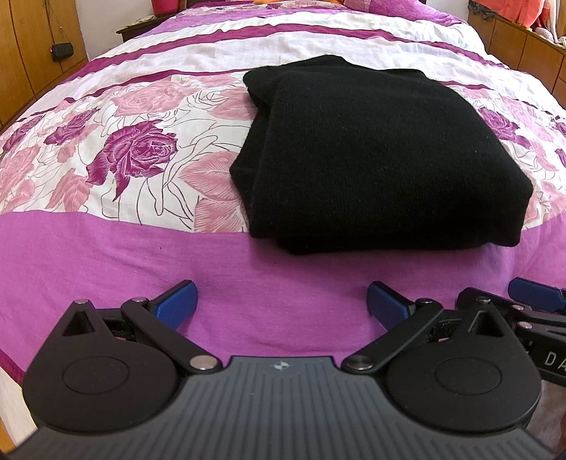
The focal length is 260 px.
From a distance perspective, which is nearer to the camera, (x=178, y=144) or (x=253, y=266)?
(x=253, y=266)

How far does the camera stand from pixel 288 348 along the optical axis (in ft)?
0.407

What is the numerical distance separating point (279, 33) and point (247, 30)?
16.6cm

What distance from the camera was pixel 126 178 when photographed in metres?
0.180

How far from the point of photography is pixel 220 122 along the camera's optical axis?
22.6cm

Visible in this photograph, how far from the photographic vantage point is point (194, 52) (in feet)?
1.295

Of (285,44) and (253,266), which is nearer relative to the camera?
(253,266)

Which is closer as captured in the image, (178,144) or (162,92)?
(178,144)

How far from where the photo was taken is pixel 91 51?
162.2cm

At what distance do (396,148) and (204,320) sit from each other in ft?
0.446

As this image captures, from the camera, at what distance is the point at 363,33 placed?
489 millimetres

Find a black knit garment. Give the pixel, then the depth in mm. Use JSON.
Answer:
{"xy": [371, 151], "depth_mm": 126}

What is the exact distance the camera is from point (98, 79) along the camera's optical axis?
39.0 centimetres

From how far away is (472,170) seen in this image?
11.1 centimetres

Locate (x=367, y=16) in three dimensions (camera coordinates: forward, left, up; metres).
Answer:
(0.607, -0.262, 0.642)

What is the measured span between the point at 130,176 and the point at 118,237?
0.055 m

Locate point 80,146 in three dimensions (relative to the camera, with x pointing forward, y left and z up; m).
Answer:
(0.215, 0.219, 0.082)

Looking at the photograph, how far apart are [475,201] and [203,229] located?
0.526 feet
